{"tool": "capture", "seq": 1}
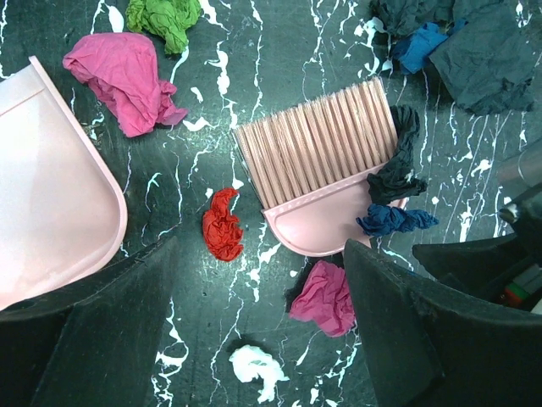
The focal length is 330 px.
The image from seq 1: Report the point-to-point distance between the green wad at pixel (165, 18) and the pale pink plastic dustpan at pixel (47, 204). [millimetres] 139 millimetres
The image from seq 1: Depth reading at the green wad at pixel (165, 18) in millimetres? 198 millimetres
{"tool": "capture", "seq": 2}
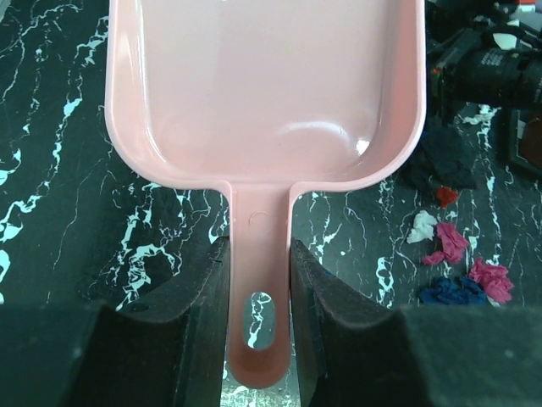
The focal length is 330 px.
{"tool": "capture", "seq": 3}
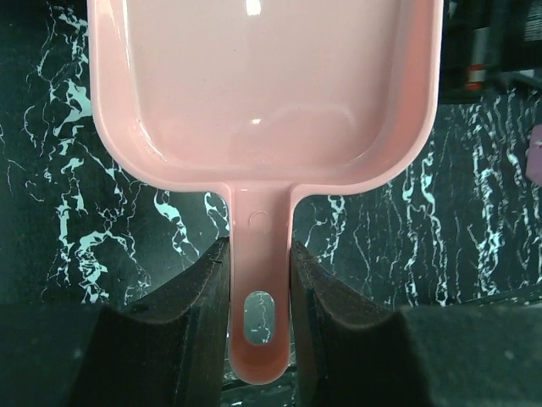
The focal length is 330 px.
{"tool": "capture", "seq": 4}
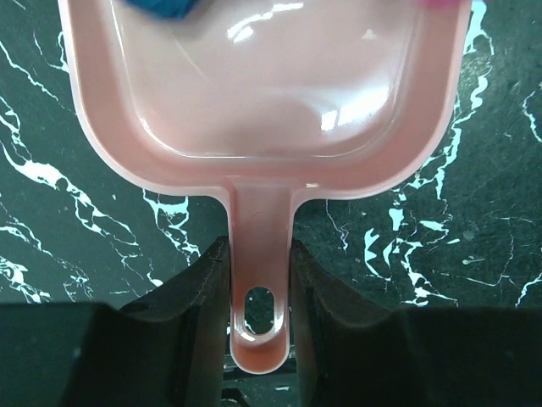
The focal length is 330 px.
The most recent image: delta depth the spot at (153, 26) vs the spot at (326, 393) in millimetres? 72 millimetres
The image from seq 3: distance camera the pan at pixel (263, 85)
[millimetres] 159 millimetres
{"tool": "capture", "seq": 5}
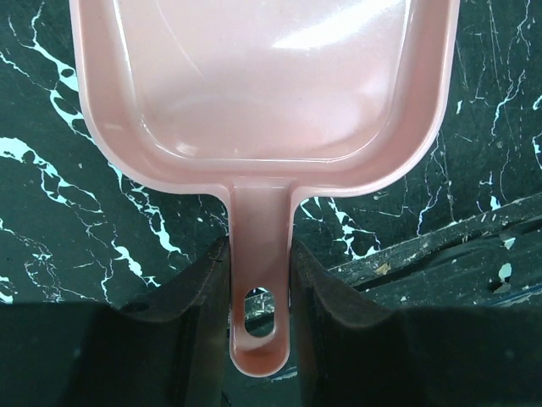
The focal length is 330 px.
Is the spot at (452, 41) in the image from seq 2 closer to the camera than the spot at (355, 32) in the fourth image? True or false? false
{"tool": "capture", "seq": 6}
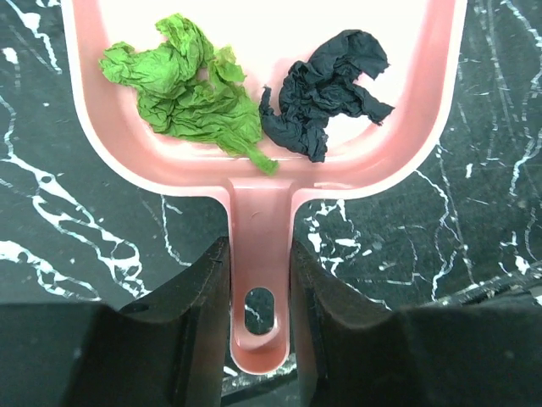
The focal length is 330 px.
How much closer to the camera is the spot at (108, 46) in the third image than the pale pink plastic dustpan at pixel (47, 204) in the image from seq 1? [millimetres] 72 millimetres
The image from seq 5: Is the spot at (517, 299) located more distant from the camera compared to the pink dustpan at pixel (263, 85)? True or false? true
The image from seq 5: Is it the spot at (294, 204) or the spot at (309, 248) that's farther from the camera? the spot at (309, 248)
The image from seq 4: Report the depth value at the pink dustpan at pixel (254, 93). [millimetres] 148 millimetres
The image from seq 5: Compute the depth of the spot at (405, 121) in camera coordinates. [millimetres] 140 millimetres
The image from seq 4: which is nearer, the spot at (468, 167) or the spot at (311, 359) the spot at (311, 359)
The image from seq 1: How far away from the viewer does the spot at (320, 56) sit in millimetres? 242 millimetres
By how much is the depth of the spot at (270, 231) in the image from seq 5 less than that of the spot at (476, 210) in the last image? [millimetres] 71 millimetres
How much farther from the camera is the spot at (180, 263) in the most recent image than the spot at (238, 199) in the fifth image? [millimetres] 88 millimetres
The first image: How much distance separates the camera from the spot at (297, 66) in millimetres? 239 millimetres
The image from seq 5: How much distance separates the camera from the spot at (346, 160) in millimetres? 151 millimetres
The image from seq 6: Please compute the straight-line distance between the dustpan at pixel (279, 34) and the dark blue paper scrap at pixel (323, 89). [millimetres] 32 millimetres
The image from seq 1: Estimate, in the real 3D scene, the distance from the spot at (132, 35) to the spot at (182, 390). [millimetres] 250 millimetres
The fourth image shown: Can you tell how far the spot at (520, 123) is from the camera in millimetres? 147 millimetres
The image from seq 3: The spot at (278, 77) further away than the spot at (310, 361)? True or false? true
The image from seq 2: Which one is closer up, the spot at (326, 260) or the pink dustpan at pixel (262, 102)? the pink dustpan at pixel (262, 102)
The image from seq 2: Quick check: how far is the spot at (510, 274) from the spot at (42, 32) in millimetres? 715 millimetres
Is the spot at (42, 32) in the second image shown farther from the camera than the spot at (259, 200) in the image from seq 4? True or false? true
